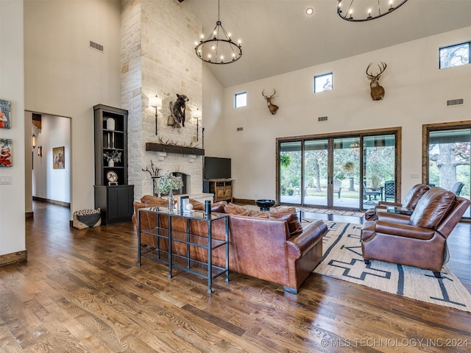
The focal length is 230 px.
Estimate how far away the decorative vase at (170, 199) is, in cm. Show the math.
Edge pixels: (171, 188), (171, 210)
True span ≈ 29.1 cm
Span in the image = 210 − 188 = 22 px
Distance from the camera = focal length × true span ÷ span in the image = 230 × 29.1 ÷ 22 = 304.2 cm
